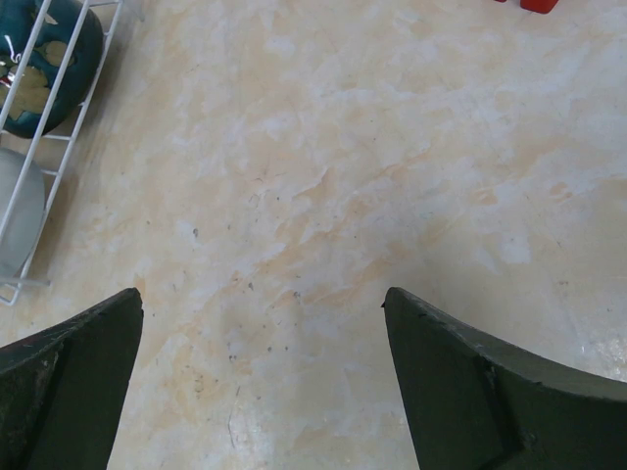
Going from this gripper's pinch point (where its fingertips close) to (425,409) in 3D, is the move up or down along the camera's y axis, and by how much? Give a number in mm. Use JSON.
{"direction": "down", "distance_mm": 24}

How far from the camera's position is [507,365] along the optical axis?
3.33 inches

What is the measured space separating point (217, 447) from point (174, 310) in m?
0.083

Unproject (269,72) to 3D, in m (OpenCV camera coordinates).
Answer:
(-0.029, -0.106, 0.276)

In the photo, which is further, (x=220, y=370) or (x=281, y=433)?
(x=220, y=370)

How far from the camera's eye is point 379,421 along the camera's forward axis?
0.195m

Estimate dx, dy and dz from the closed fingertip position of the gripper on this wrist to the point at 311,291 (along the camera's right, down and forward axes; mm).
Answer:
(16, 8, 77)

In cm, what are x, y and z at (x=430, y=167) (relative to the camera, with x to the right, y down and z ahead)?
(5.7, -3.3, 21.6)

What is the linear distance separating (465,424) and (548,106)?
0.166 metres

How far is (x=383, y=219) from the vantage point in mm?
219

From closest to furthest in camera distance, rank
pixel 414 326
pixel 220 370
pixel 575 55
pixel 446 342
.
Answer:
pixel 446 342 → pixel 414 326 → pixel 575 55 → pixel 220 370

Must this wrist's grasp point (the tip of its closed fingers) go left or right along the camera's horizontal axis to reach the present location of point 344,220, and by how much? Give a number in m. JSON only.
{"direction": "right", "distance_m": 0.034}

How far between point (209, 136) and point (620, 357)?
0.246 metres

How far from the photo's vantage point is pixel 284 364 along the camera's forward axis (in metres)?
0.220

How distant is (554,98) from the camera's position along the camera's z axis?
202mm

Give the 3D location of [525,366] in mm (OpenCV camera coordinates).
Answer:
(40, 25, 85)

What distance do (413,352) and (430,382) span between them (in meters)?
0.013

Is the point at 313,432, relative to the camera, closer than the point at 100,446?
No

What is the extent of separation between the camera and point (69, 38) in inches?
11.50

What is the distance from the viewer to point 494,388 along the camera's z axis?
8.1 centimetres

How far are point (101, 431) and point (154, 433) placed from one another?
153mm

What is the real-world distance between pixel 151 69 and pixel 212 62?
0.207 feet

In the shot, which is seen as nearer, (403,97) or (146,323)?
(403,97)

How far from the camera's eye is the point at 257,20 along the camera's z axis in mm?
293

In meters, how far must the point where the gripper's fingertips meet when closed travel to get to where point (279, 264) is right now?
0.088

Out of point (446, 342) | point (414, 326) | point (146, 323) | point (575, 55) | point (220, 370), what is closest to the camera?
point (446, 342)

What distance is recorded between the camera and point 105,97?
1.127 feet
